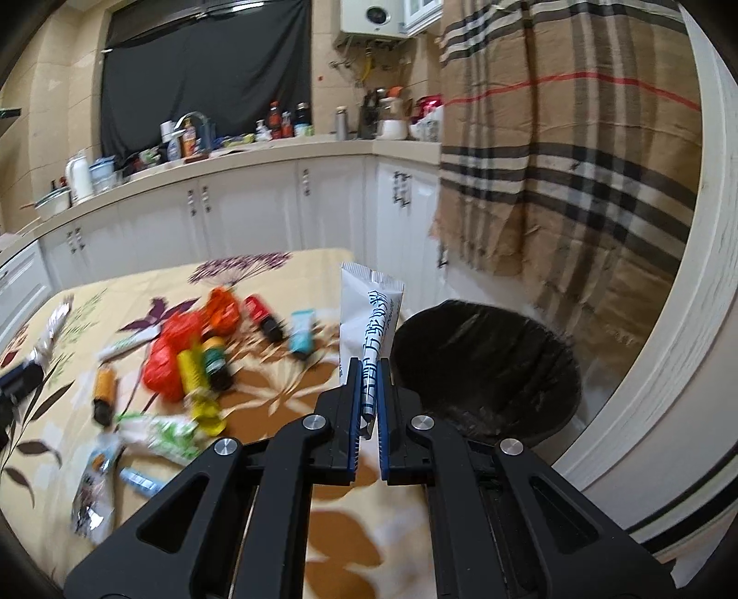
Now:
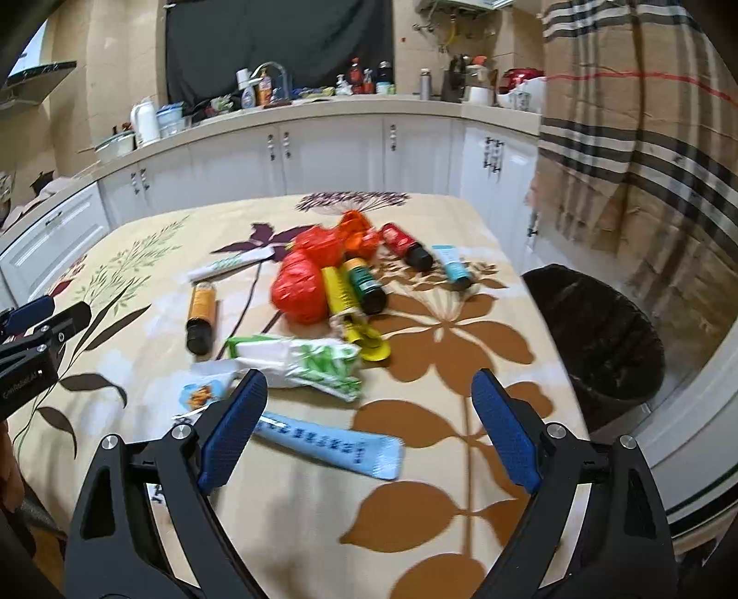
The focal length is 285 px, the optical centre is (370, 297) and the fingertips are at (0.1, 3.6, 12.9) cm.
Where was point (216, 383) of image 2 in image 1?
[108, 451]
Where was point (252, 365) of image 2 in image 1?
[128, 438]
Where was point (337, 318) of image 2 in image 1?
[189, 397]
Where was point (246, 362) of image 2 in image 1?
[125, 436]
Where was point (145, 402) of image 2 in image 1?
[72, 464]
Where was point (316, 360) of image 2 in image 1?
[166, 435]
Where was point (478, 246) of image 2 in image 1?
[338, 306]
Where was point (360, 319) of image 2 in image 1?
[206, 397]
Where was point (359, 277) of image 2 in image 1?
[209, 358]
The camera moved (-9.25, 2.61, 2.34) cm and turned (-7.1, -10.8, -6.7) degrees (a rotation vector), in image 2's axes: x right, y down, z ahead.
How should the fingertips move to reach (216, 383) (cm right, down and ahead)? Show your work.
In image 1: (108, 451)
Lens distortion: too large to triangulate
Estimated depth ≈ 14.5 cm
Right of the camera ≈ -9.1 cm
Down from the camera ≈ 5.1 cm
Offset = (right, down, depth) - fingertips = (-9.1, 5.1, 14.5) - (0.1, 3.6, 12.9) = (-9.2, 1.5, 1.6) cm
Between the fingers? no
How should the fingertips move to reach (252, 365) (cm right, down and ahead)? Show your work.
In image 1: (128, 438)
Lens distortion: too large to triangulate
Estimated depth ≈ 15.5 cm
Right of the camera ≈ -7.0 cm
Down from the camera ≈ 4.0 cm
Offset = (right, down, depth) - fingertips = (-7.0, 4.0, 15.5) - (0.1, 3.6, 12.9) = (-7.1, 0.4, 2.6) cm
Between the fingers? no
